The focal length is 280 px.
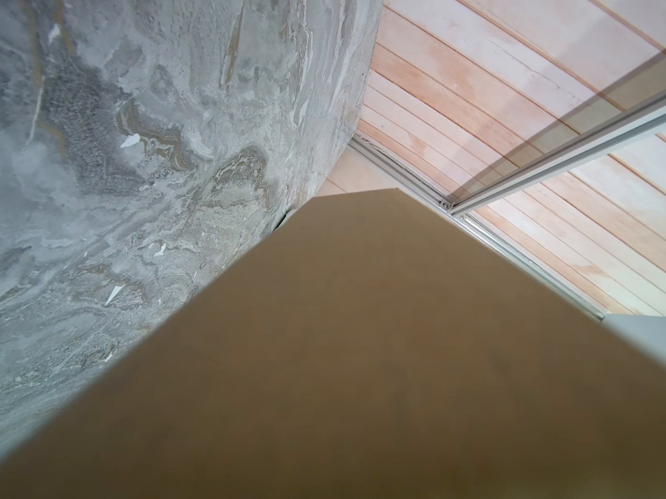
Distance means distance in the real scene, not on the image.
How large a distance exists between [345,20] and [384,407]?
1.341 ft

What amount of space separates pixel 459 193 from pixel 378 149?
270 millimetres

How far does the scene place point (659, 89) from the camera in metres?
0.333

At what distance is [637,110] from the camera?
33.3cm

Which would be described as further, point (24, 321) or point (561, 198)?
point (561, 198)

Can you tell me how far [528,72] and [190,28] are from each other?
460 mm

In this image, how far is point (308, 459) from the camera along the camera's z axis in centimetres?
7.2

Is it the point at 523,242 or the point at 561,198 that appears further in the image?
the point at 523,242

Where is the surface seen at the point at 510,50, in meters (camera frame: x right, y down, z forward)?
(0.255, -0.266, 0.398)

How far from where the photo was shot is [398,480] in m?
0.071

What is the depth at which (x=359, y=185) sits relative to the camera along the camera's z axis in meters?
0.876

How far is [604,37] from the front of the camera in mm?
322

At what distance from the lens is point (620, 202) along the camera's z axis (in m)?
0.507

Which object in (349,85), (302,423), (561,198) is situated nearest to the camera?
(302,423)

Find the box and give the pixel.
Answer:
(386, 345)

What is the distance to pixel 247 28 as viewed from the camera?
21.3cm

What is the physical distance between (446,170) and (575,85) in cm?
37.1

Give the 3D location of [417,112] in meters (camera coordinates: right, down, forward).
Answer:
(0.189, -0.284, 0.621)
